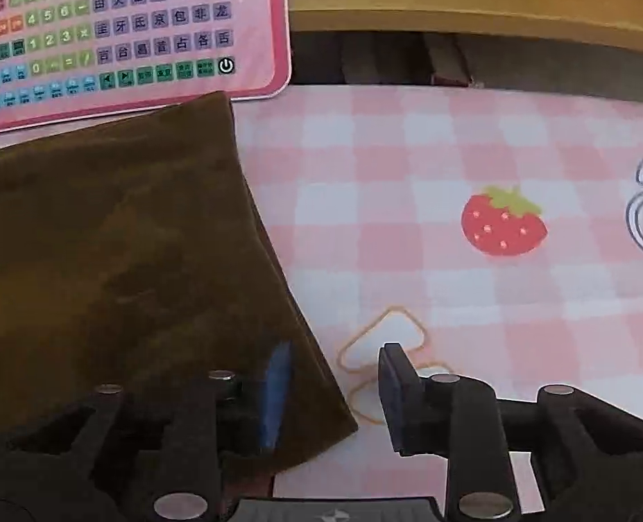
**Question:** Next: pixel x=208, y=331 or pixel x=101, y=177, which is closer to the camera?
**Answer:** pixel x=208, y=331

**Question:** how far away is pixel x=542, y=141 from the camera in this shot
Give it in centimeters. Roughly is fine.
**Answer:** 25

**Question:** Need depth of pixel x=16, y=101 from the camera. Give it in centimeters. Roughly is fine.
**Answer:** 27

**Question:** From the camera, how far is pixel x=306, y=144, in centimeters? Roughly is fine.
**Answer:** 25

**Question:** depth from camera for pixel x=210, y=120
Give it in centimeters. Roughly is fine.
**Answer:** 24

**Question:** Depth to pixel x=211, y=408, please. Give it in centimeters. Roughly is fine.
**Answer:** 8

